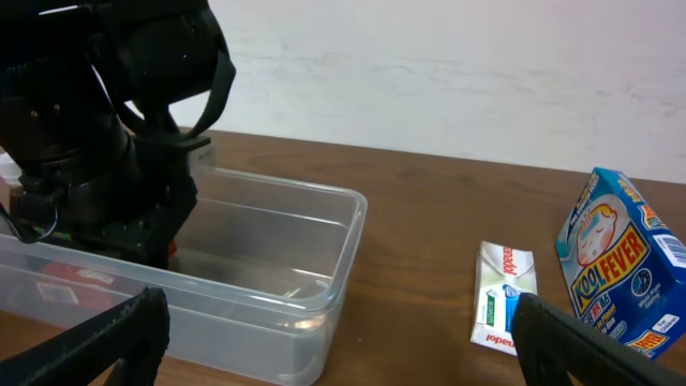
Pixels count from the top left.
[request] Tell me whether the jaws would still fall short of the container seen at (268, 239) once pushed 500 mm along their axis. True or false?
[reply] false
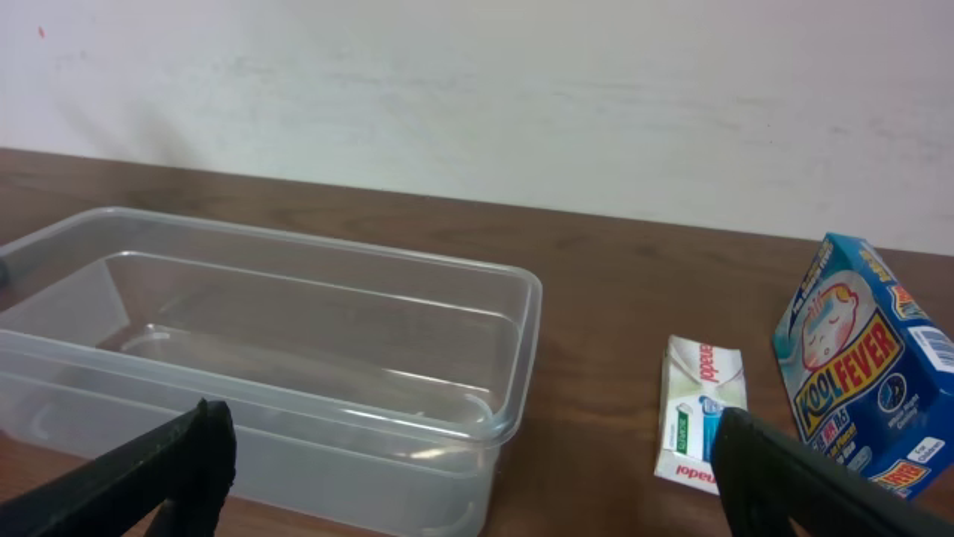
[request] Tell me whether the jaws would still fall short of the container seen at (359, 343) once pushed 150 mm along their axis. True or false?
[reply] true
